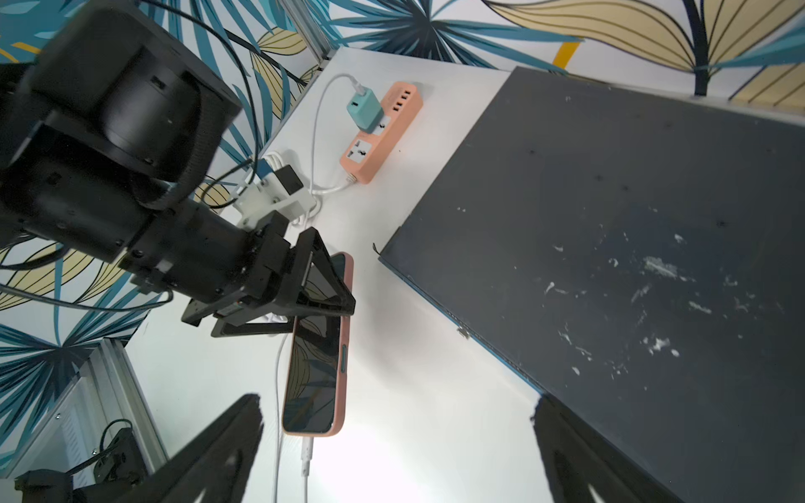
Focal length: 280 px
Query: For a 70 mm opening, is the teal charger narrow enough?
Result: yes
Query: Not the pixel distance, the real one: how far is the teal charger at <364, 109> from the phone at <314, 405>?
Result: 350 mm
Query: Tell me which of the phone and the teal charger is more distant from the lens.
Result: the teal charger
